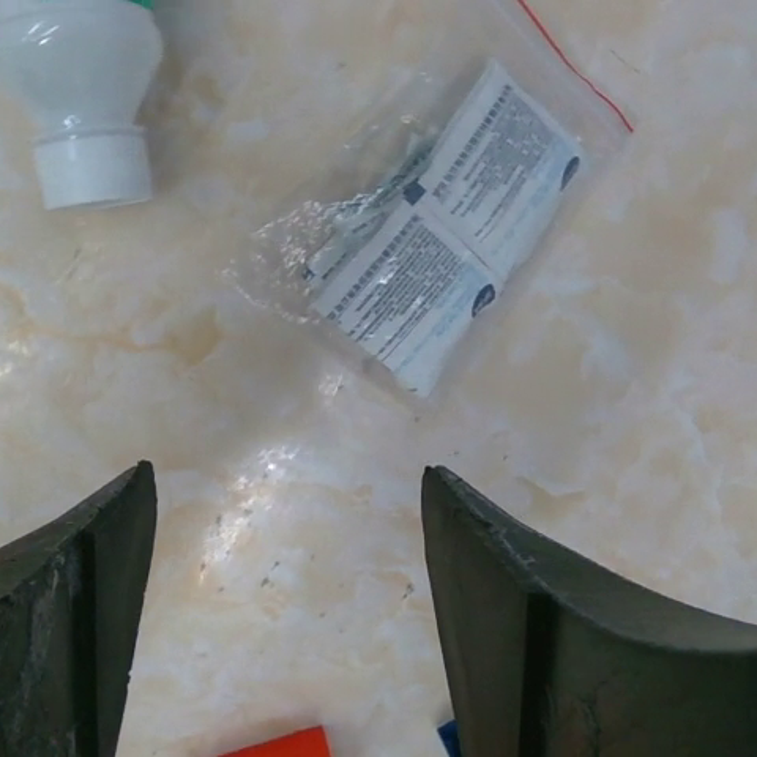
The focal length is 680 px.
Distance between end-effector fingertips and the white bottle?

11.1 cm.

